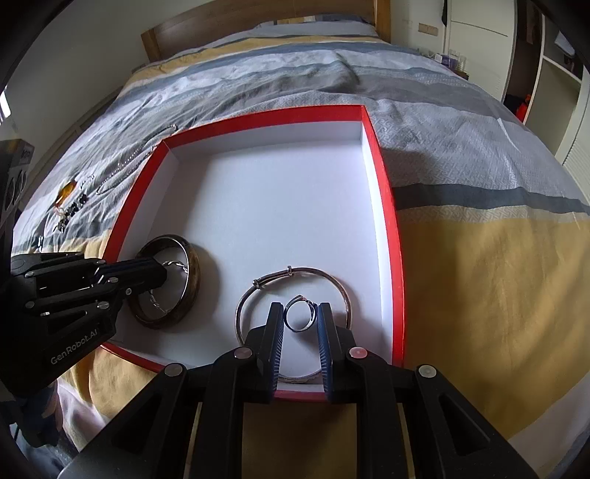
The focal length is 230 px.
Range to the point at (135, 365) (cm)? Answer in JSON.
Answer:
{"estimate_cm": 11.4}
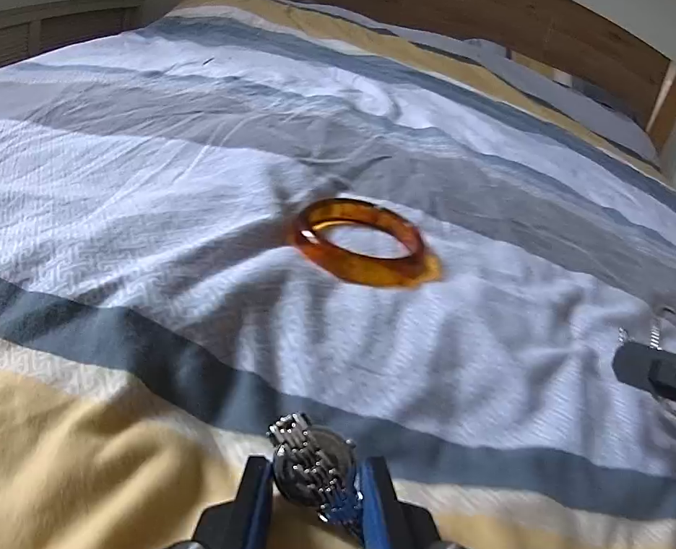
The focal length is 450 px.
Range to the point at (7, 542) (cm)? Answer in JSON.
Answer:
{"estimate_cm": 8.0}
